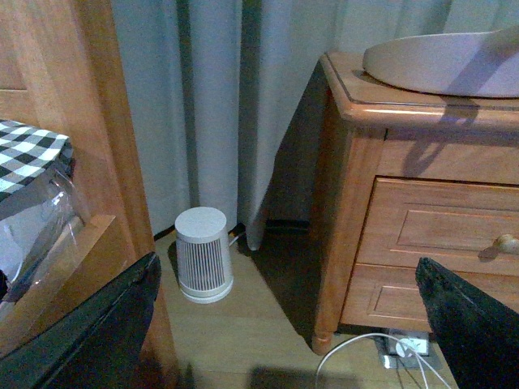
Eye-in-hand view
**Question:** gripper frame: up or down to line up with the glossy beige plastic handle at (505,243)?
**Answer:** down

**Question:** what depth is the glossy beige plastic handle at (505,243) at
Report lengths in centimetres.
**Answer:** 41.3

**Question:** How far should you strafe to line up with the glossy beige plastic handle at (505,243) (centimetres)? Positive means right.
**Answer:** 30.9

